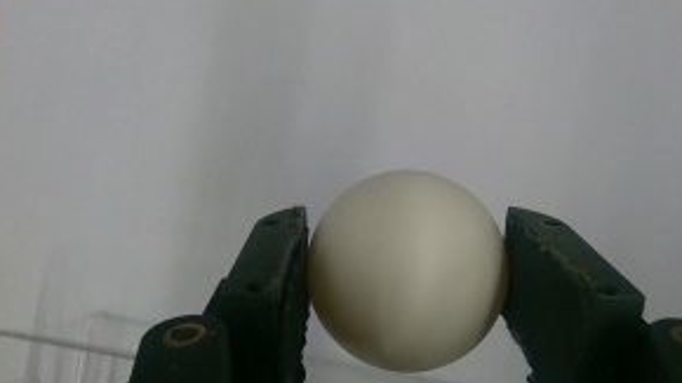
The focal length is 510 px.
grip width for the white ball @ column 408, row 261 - 3.3 cm.
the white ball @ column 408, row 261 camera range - 7.9 cm.
